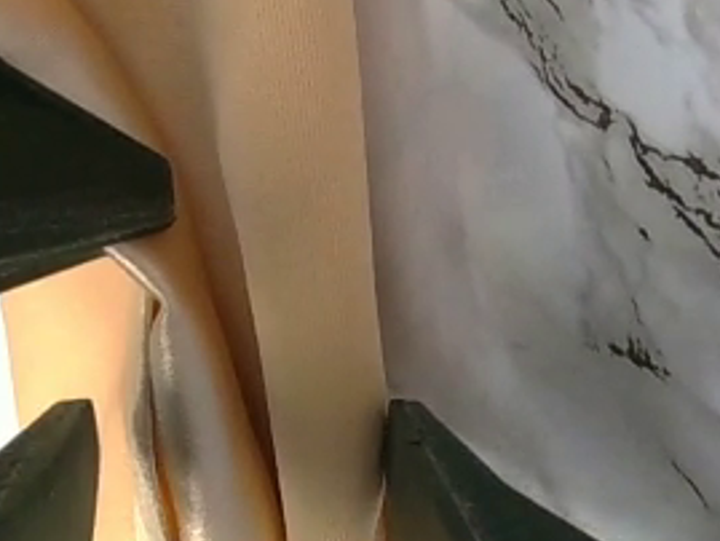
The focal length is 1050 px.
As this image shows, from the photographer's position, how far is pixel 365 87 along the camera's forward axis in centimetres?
14.5

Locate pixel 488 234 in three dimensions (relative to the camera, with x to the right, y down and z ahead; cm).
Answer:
(1.7, -0.5, 14.1)

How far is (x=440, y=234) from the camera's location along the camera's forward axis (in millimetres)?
146

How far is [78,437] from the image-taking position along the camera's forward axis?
0.421 feet

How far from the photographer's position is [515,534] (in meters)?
0.09

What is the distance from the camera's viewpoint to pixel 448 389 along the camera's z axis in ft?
0.50

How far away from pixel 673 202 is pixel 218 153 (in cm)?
5.8

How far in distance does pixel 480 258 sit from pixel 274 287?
0.03 metres

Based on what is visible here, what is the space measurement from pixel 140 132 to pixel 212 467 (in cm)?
4.9

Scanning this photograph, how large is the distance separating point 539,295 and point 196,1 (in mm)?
59

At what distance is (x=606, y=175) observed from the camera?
0.423ft

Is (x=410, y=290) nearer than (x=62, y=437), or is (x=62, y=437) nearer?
(x=62, y=437)

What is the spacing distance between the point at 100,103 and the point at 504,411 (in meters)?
0.07

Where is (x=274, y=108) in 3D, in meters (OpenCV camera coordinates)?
(-0.011, -0.021, 0.136)

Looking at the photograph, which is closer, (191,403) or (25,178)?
(25,178)

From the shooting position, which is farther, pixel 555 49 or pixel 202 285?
pixel 202 285

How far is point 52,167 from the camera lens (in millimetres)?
128

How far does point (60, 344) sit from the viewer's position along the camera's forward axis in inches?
6.85

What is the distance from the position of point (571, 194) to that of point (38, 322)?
0.09m

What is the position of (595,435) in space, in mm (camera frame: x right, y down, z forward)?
(31, 22, 141)

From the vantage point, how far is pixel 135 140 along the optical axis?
0.14m
